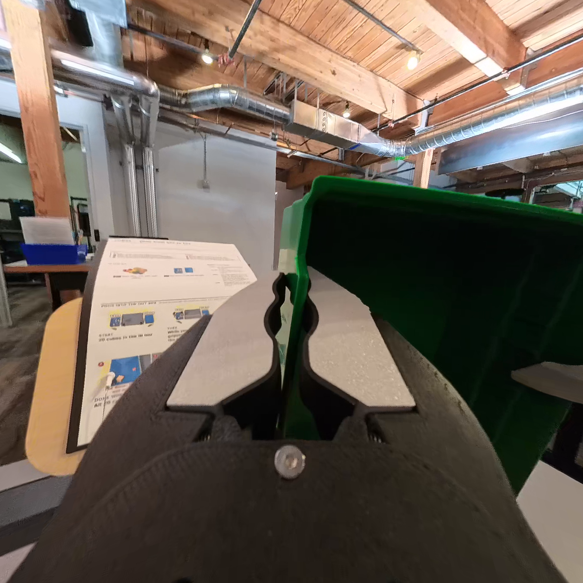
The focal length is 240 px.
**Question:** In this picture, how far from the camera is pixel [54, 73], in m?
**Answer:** 2.061 m

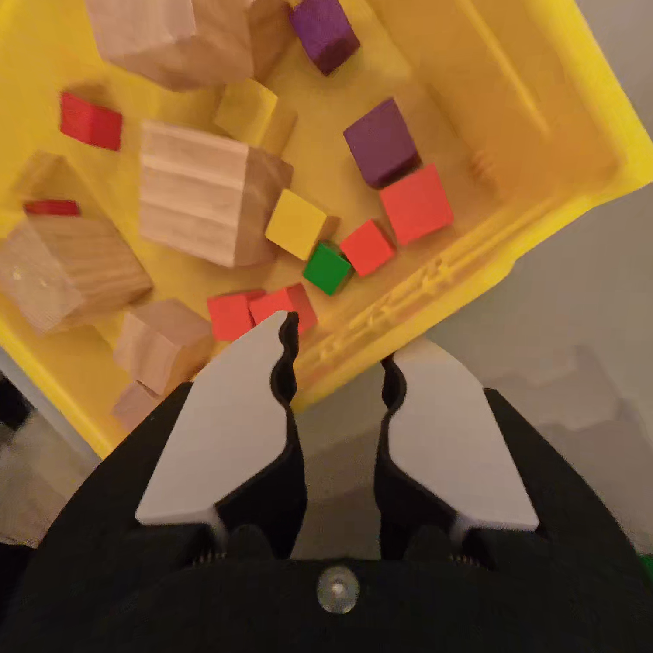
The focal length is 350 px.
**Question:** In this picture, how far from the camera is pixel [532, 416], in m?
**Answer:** 0.190 m

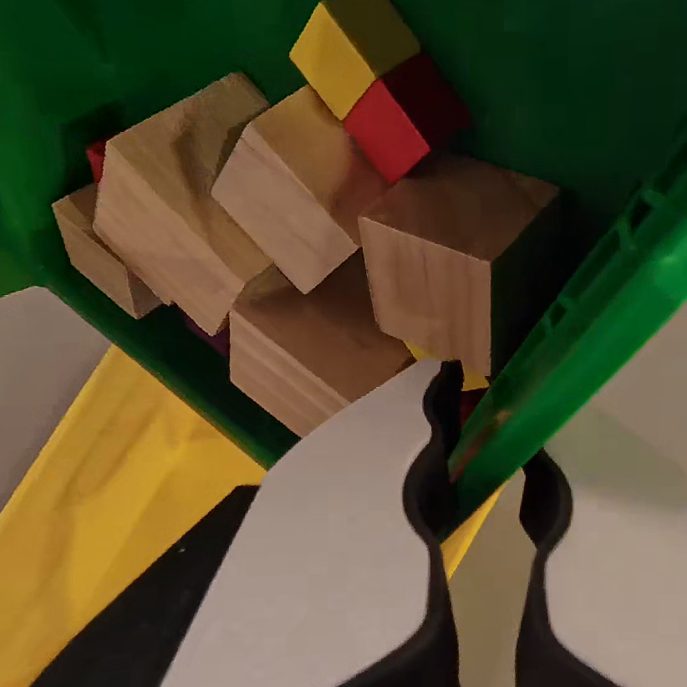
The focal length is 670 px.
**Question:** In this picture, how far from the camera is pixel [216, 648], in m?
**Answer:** 0.072 m

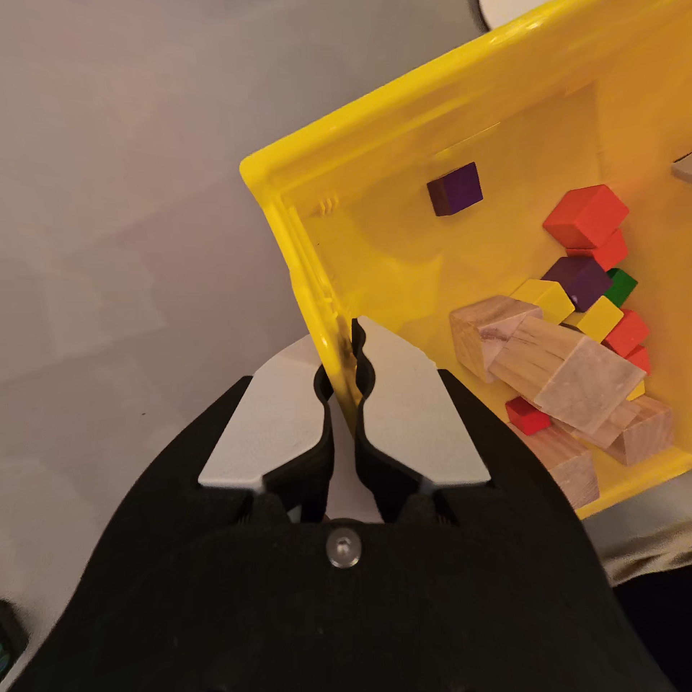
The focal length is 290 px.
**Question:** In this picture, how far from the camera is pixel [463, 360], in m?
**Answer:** 0.199 m

